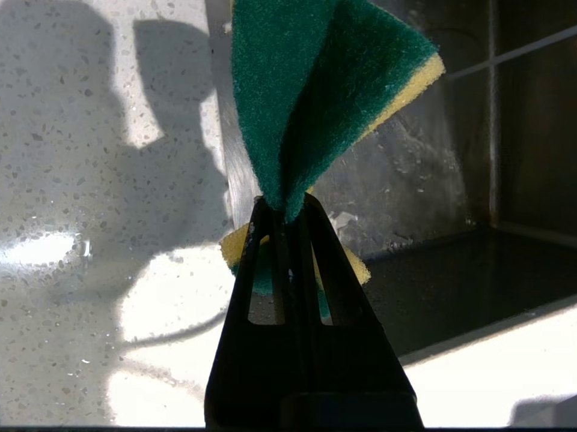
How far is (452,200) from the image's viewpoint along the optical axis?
1.890 feet

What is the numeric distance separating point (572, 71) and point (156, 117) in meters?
0.524

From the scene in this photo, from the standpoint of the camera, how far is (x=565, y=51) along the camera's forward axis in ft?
1.680

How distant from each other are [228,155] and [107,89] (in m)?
0.078

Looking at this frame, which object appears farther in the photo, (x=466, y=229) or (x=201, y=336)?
(x=466, y=229)

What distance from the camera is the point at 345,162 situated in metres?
0.523

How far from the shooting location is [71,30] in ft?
0.643

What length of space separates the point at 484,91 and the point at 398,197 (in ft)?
0.652

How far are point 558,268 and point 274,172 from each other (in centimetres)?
47.9

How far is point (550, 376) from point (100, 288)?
16.49 inches

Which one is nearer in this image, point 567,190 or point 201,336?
point 201,336

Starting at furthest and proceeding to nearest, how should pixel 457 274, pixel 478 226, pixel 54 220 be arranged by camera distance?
pixel 478 226
pixel 457 274
pixel 54 220

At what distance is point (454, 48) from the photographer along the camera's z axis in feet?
1.848

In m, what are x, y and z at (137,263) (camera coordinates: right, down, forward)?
(-0.089, 0.028, 0.221)

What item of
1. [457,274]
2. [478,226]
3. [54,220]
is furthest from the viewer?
[478,226]

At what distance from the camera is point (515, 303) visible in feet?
1.315

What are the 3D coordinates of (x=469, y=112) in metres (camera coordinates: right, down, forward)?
(0.252, -0.146, 0.575)

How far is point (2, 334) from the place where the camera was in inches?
7.50

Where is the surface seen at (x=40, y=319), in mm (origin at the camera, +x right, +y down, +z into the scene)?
(-135, 56, 199)

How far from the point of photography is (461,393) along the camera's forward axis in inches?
13.91

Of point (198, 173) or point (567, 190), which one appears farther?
point (567, 190)

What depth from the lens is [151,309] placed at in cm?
22.6

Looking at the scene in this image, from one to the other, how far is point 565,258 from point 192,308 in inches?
18.01
